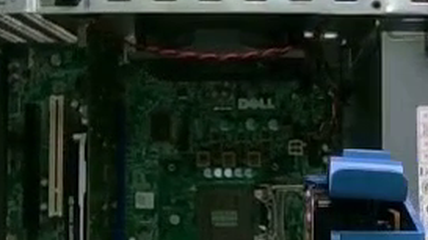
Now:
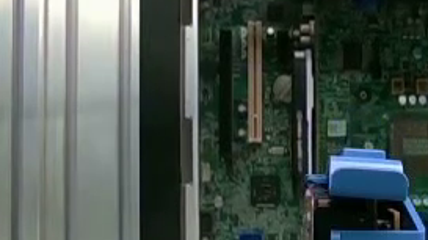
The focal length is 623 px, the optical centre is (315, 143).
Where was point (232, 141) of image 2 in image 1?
[40, 213]
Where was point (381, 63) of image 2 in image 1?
[190, 135]
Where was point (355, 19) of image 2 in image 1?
[164, 90]
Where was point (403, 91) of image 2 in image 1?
[209, 164]
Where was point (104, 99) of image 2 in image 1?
out of view
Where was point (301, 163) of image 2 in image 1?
out of view
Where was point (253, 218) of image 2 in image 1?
out of view
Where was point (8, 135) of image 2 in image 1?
out of view
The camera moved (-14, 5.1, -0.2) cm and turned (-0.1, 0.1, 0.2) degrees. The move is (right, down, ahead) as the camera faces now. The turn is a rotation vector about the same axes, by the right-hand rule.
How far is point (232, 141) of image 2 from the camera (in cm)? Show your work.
Same point in image 1: (40, 213)
Lens distortion: small
With the camera's turn undone = (40, 213) rotated by (0.1, -0.1, -0.2) degrees = (39, 213)
Parallax in x = 39 − 232 = -193 px
Pixels from centre = 39 − 315 = -276 px
Depth = (focal length × move right − pixels from centre × move ahead) / parallax = (623 × (-14) − (-276) × (-0.2)) / (-193) = (-8722 − 55.2) / (-193) = -8777.2 / (-193) = 45.5 cm
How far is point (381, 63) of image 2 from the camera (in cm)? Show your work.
Same point in image 1: (190, 135)
Lens distortion: small
With the camera's turn undone = (190, 135) rotated by (0.1, -0.1, -0.2) degrees = (189, 134)
Parallax in x = 189 − 381 = -192 px
Pixels from centre = 189 − 315 = -126 px
Depth = (focal length × move right − pixels from centre × move ahead) / parallax = (623 × (-14) − (-126) × (-0.2)) / (-192) = (-8722 − 25.2) / (-192) = -8747.2 / (-192) = 45.6 cm
